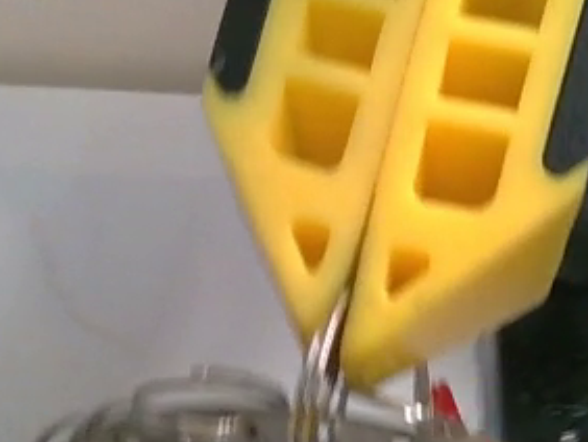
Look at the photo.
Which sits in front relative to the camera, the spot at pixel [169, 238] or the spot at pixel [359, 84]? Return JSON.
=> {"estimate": "spot at pixel [359, 84]"}
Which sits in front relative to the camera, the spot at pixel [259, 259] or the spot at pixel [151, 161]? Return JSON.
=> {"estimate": "spot at pixel [259, 259]"}
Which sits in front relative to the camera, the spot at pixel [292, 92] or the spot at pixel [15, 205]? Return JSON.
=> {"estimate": "spot at pixel [292, 92]"}
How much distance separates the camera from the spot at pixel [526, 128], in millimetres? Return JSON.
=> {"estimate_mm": 98}
